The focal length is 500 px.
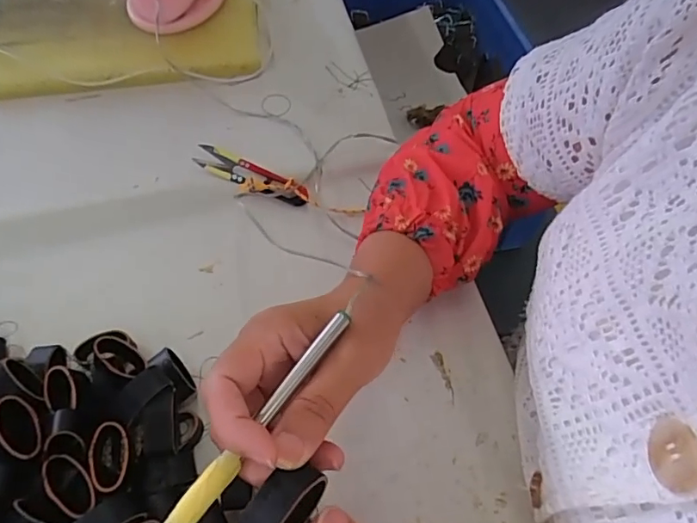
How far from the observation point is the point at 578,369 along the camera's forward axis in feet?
0.848

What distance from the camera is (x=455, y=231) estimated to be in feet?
1.133

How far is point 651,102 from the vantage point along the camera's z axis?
0.247 metres

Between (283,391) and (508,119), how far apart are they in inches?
9.57

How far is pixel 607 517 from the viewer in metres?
0.238

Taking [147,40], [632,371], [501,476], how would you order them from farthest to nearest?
[147,40], [501,476], [632,371]

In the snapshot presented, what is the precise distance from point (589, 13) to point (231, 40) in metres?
2.192

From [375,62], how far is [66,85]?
36.51 inches

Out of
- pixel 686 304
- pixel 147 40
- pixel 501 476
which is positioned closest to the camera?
pixel 686 304

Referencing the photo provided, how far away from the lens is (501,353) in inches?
14.62

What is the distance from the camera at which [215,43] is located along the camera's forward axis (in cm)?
50.5

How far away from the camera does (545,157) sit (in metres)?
0.328

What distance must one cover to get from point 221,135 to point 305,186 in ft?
0.322

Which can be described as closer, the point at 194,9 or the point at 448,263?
the point at 448,263

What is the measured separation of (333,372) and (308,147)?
282 mm

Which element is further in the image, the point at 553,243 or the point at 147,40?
the point at 147,40

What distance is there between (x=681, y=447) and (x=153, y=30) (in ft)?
1.784

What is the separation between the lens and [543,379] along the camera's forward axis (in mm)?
281

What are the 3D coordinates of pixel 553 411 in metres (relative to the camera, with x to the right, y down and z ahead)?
(0.109, 0.080, 0.270)

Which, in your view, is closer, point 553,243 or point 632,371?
point 632,371

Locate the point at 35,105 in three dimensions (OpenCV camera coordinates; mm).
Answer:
(-310, -155, 481)

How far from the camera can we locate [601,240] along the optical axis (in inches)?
10.16

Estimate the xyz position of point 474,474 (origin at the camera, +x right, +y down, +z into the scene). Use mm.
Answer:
(81, 138, 328)
